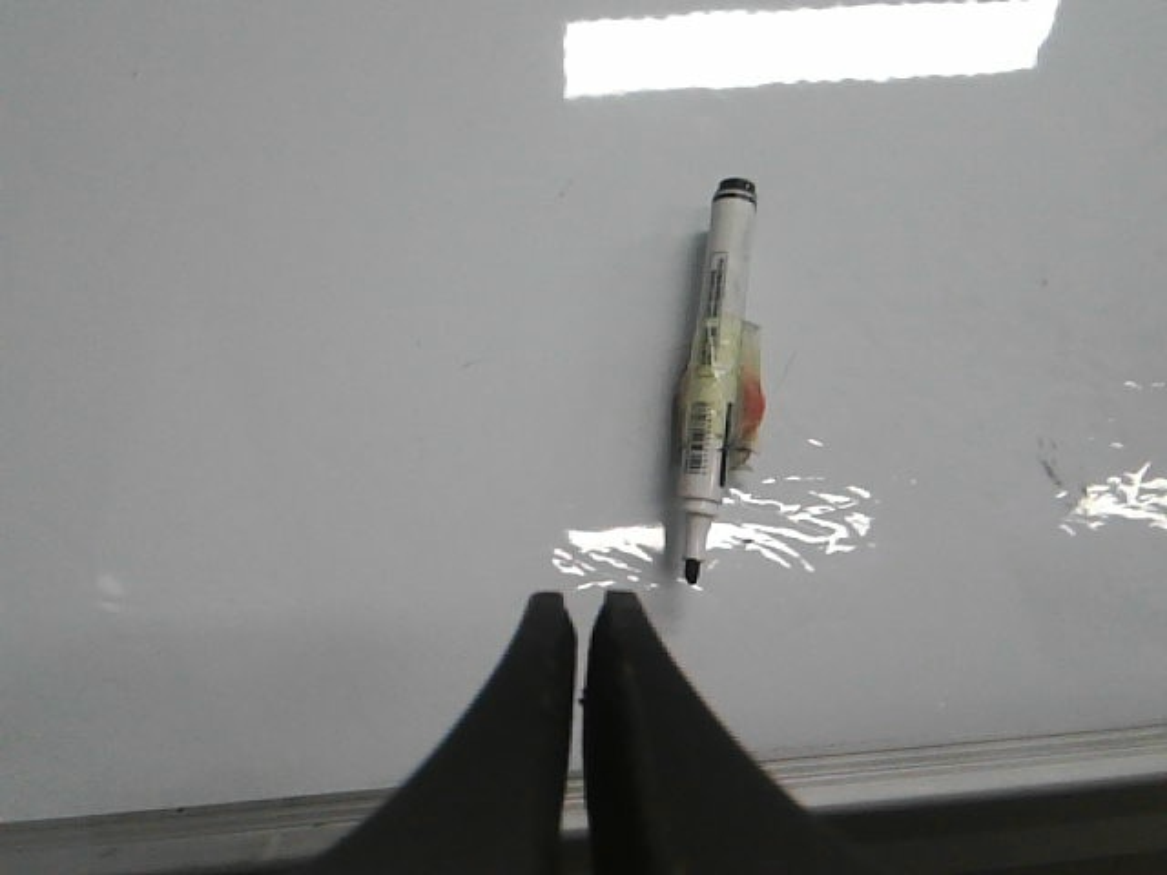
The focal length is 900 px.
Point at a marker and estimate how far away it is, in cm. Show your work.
Location: (712, 383)
Endpoints: (689, 582), (737, 178)
Apparent span = sqrt((737 - 689)^2 + (582 - 178)^2) = 407 px
True span ≈ 13.6 cm
Distance = focal length * true span / apparent span = 900 * 13.6 / 407 = 30.1 cm
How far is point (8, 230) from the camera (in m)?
0.304
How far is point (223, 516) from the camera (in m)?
0.291
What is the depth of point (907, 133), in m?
0.345
